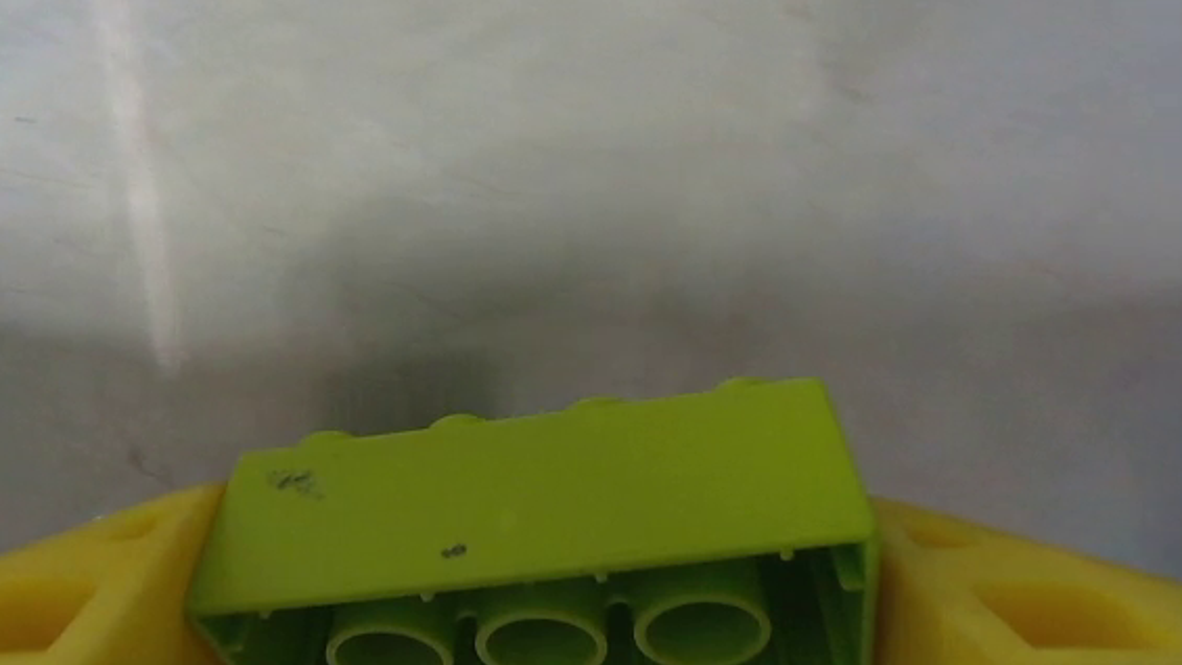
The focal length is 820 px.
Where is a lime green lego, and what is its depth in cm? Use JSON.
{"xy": [601, 561], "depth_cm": 6.9}
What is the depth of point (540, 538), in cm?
7.2
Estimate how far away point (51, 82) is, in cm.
9.0
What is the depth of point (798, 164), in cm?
10.5
